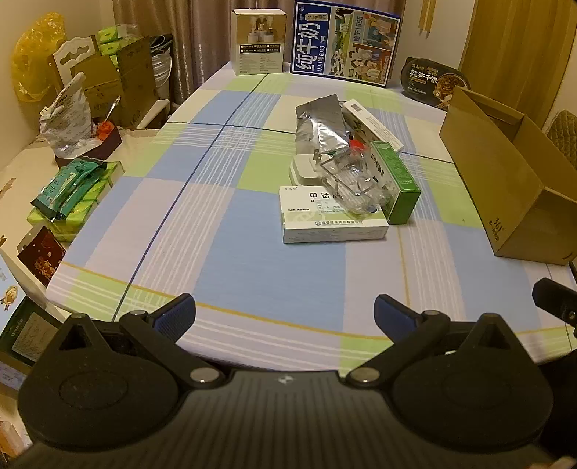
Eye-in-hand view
The distance separating the white medicine box near x=333, y=217 and the silver foil pouch near x=322, y=123 is roughly 7.2 inches.
The distance separating the long white box near x=373, y=123 and pixel x=228, y=323 is roughly 14.5 inches.
The distance separating the blue milk carton near x=344, y=44 and the open cardboard box near x=511, y=187 is roughly 22.1 inches.
The distance separating the green box near x=395, y=180 and the beige box near x=258, y=40 is roughly 21.8 inches.
The distance separating the black meal bowl near x=436, y=83 and pixel x=372, y=170 is roughly 19.2 inches.
The distance separating pixel x=324, y=281 and pixel x=202, y=226 is roughly 6.0 inches.
The straight-line distance between pixel x=110, y=289 and pixel x=153, y=97 is 54.4 inches.
